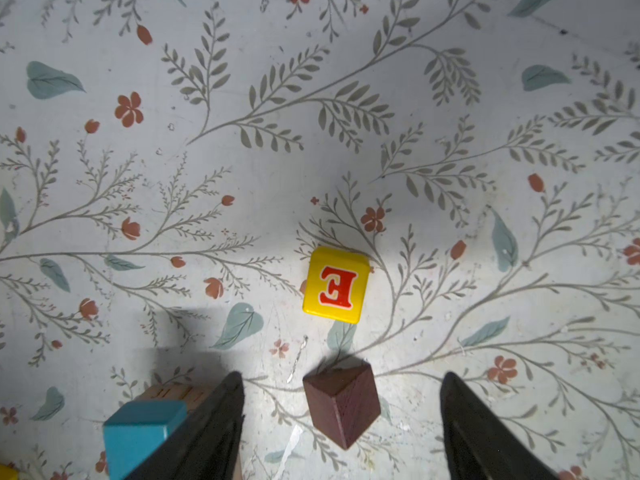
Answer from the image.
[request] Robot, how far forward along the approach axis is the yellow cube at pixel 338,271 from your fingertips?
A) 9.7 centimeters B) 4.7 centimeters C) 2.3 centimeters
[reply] B)
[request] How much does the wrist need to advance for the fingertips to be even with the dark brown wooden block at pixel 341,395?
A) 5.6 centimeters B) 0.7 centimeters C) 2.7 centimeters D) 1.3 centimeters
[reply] C)
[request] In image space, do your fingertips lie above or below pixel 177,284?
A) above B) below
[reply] B)
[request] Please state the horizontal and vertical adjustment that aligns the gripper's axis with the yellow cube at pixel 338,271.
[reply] 0.0 centimeters left; 1.4 centimeters up
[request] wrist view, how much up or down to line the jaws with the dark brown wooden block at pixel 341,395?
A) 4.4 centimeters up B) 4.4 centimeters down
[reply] B)
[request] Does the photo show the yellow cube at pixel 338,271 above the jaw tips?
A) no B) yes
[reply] B)
